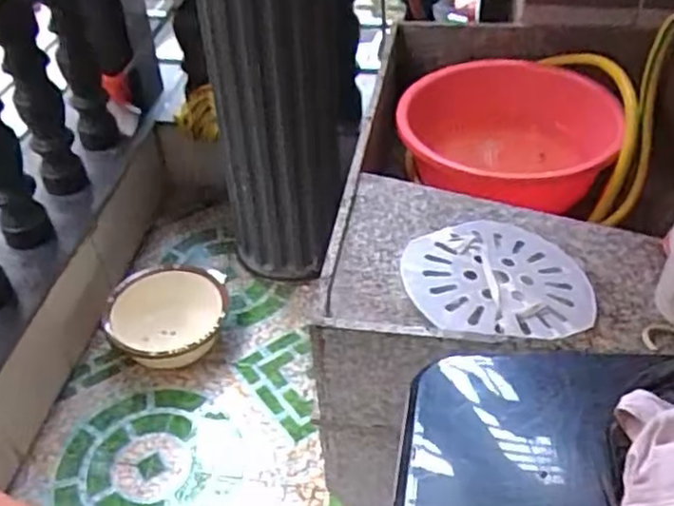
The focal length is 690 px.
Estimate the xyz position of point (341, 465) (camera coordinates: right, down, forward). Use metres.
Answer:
(0.007, 0.309, 0.997)

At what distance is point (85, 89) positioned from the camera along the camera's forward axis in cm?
218.5

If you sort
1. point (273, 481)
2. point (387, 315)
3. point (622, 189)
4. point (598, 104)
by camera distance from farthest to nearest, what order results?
point (273, 481), point (598, 104), point (622, 189), point (387, 315)

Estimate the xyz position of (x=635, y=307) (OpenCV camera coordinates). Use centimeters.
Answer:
(38.2, 7.0, 87.8)

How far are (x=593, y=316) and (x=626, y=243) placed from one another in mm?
189

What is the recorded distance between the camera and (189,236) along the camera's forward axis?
2307mm

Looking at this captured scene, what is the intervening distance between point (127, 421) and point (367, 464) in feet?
2.968

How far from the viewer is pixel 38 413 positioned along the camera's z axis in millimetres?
1932

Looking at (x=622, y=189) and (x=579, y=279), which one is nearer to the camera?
(x=579, y=279)

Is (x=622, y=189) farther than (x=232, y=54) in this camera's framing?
No

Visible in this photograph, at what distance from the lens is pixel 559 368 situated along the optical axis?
0.668 meters

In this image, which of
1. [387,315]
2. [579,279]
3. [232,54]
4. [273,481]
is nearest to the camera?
[387,315]

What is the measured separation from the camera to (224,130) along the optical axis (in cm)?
222.3

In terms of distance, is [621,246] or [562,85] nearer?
[621,246]

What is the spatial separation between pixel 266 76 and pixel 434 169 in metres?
0.982

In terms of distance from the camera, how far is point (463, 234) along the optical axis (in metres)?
0.926

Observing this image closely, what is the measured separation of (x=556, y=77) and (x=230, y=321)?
1.161 metres

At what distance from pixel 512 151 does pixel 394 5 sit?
791mm

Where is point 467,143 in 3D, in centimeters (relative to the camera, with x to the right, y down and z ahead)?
(27.2, -22.9, 143.3)

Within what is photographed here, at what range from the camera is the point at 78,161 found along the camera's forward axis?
2071mm

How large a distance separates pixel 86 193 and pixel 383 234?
4.774ft

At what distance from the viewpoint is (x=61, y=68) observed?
208.7 centimetres

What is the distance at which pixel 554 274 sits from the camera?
88.2 cm
